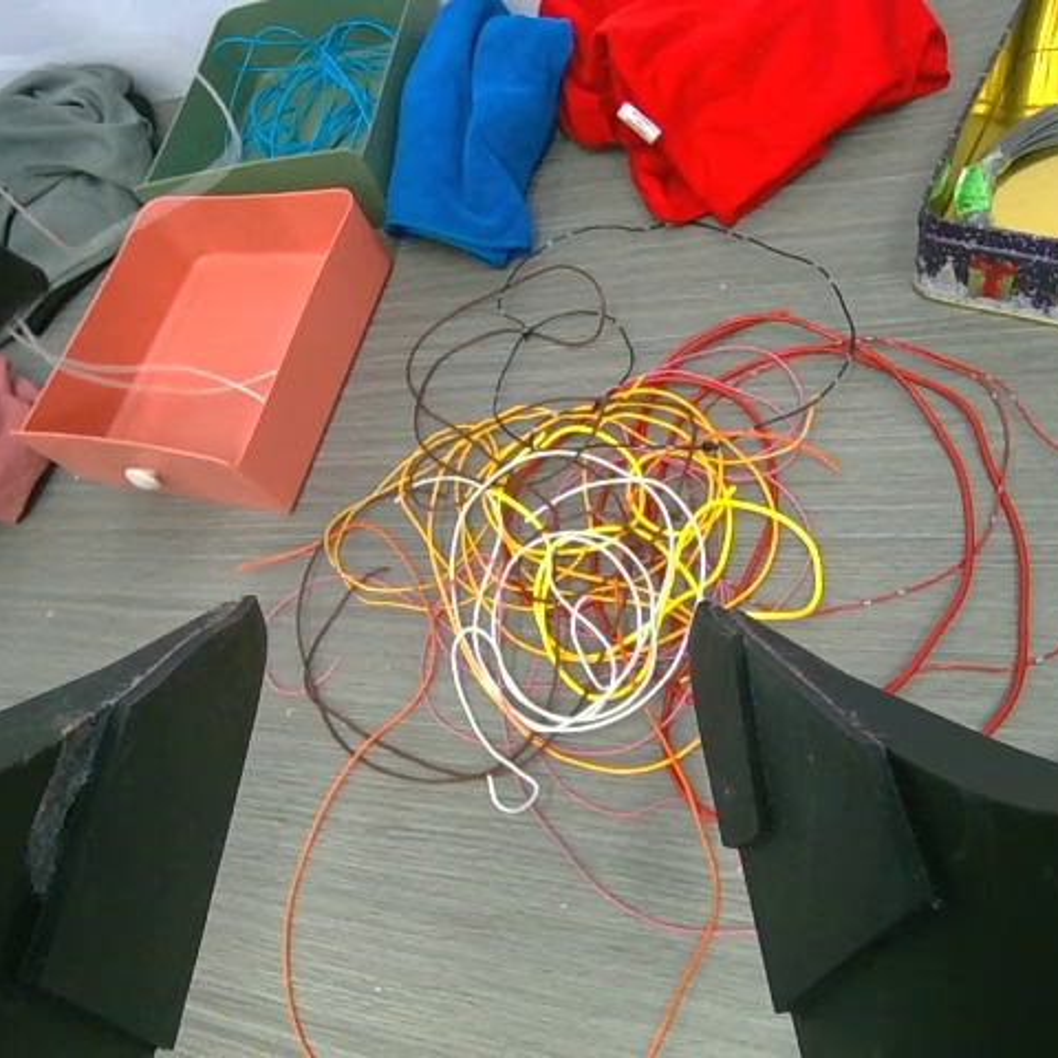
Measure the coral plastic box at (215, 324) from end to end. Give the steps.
True size ≈ 20.8 cm
Edge pixels: (149, 489), (268, 195)
Size in pixels = √((268 - 149)² + (489 - 195)²) = 317 px
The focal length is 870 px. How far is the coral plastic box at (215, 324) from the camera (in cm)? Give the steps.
Depth = focal length · true size / size in pixels = 870 · 20.8 / 317 = 57.1 cm
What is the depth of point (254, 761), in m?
0.45
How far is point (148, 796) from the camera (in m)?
0.10
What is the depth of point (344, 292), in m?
0.53
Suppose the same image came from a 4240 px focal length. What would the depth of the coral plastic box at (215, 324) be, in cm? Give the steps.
Depth = focal length · true size / size in pixels = 4240 · 20.8 / 317 = 278.2 cm
